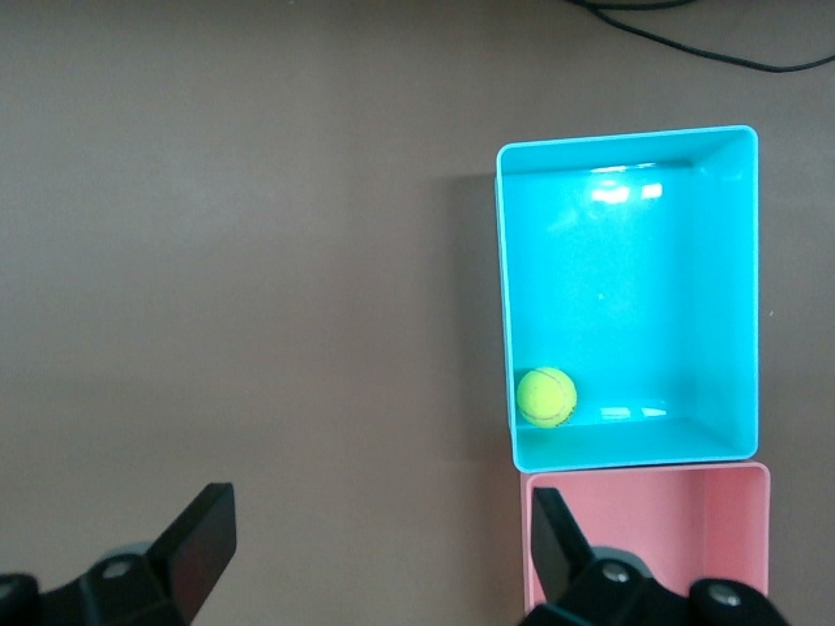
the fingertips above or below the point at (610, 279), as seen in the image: Below.
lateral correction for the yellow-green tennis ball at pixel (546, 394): Right.
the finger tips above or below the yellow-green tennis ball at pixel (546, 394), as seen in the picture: Below.
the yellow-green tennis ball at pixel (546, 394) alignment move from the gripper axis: 147 mm to the right / 67 mm down.
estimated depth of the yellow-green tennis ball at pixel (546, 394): 535 mm.
